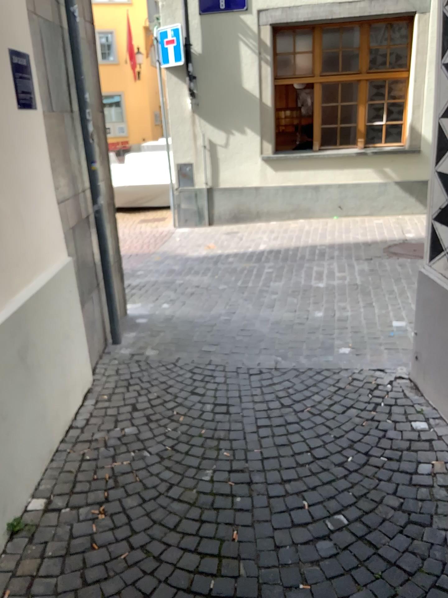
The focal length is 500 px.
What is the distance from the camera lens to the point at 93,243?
3762 millimetres

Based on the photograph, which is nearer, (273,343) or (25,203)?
(25,203)

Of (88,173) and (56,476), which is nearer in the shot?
(56,476)

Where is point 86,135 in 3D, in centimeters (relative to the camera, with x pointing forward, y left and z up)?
(351, 95, 109)

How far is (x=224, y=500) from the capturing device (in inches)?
88.7

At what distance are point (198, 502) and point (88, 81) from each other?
9.12ft

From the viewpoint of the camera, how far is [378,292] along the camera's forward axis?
4922 mm

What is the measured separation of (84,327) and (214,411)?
1.09 m

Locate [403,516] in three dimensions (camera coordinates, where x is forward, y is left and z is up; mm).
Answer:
(2086, -749, -927)

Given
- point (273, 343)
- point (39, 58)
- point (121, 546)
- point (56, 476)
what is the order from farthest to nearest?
point (273, 343)
point (39, 58)
point (56, 476)
point (121, 546)

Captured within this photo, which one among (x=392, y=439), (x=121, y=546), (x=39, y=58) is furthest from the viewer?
(x=39, y=58)

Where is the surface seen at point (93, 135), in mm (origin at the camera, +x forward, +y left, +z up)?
(3596, 927, 1121)

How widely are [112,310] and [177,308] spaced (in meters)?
0.80

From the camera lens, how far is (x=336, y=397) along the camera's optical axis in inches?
122

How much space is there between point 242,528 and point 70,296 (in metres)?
1.70

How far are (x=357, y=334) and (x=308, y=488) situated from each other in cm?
191

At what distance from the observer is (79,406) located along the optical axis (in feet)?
10.1

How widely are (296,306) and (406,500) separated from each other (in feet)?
8.84

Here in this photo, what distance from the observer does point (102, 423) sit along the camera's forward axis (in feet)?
9.50

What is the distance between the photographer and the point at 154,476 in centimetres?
242

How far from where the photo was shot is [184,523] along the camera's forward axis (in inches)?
83.4

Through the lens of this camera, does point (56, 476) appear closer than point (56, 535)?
No

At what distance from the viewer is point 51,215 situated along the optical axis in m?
2.88
